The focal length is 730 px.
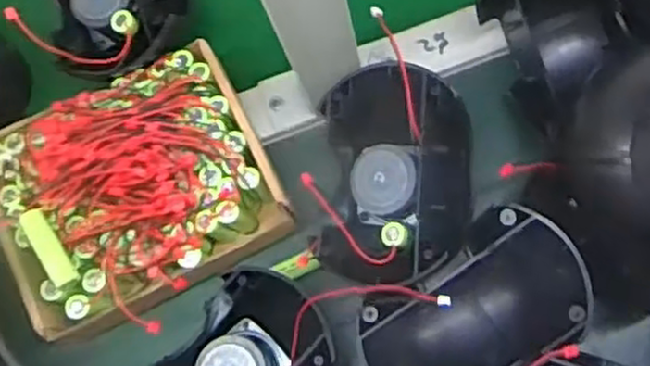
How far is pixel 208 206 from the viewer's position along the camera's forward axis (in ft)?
1.522

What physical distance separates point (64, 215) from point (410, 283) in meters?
0.215

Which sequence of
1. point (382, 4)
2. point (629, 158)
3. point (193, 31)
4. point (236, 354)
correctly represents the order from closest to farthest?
point (629, 158) < point (236, 354) < point (193, 31) < point (382, 4)

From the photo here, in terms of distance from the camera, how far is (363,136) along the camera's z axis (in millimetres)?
474

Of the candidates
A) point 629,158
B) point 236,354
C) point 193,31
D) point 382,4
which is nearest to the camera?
point 629,158

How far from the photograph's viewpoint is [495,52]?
51.1 cm

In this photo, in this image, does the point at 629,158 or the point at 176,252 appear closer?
the point at 629,158

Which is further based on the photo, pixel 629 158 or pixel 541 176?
pixel 541 176

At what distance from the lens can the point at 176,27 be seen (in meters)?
0.487

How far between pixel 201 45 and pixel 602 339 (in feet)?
1.060

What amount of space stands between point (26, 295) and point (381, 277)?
0.211m

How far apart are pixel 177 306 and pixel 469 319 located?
0.672ft

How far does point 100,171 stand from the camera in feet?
1.504

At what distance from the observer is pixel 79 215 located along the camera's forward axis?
0.467 m

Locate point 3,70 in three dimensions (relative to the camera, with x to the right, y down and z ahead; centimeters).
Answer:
(-23.3, -8.3, 56.4)

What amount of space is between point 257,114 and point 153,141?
9.4 centimetres

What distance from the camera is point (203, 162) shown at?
46.9 centimetres

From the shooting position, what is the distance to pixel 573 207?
1.471ft

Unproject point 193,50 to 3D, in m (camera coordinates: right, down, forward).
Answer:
(-0.085, -0.087, 0.491)

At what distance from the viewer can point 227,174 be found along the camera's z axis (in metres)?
0.470

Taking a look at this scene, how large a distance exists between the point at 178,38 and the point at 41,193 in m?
0.128

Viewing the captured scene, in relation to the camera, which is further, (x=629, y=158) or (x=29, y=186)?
(x=29, y=186)

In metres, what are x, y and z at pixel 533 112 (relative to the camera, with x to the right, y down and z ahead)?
(0.136, -0.046, 0.466)
